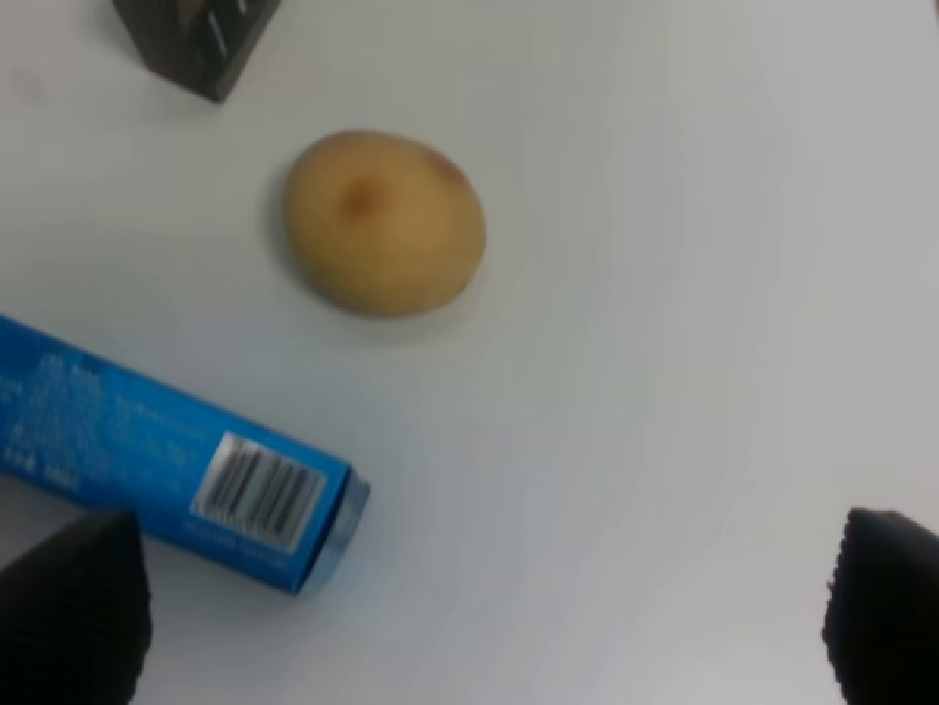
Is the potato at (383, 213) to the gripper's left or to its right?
Left.
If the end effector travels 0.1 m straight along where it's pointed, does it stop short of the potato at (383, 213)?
Yes.
